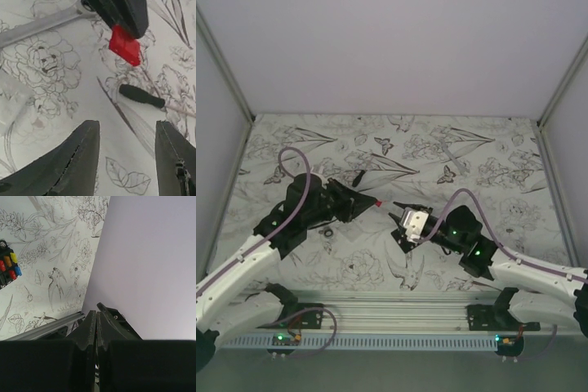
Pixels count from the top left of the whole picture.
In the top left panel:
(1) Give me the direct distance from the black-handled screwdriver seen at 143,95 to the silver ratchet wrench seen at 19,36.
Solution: ~19 cm
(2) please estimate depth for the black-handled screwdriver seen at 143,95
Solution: ~48 cm
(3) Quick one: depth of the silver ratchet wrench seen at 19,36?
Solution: ~42 cm
